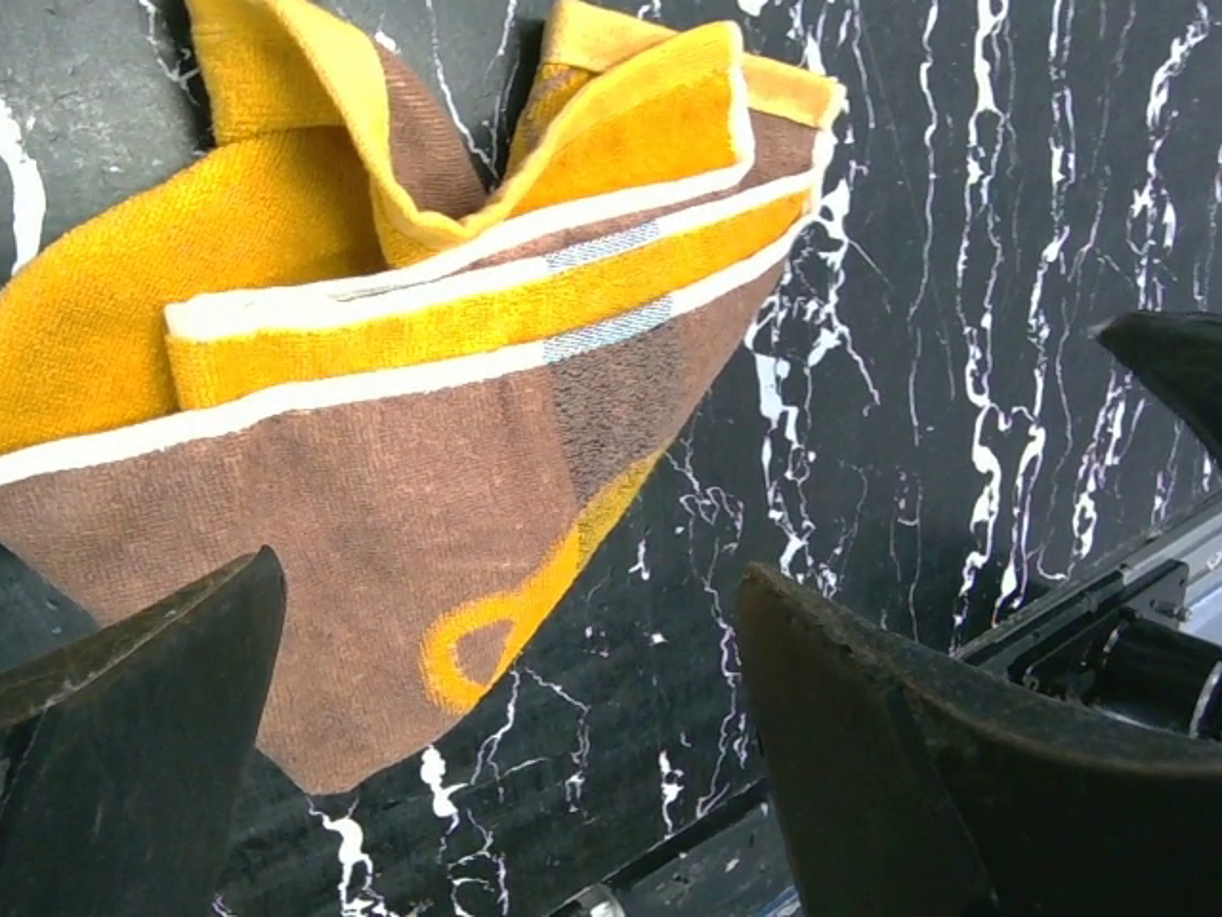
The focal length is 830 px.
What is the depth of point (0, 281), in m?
0.179
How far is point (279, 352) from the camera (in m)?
0.193
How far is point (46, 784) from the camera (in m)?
0.076
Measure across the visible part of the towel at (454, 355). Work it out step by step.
Physical span ≈ 15.0 cm
Endpoints: (188, 170), (641, 486)
Span in the image = √((641 - 188)² + (486 - 170)²) = 552 px
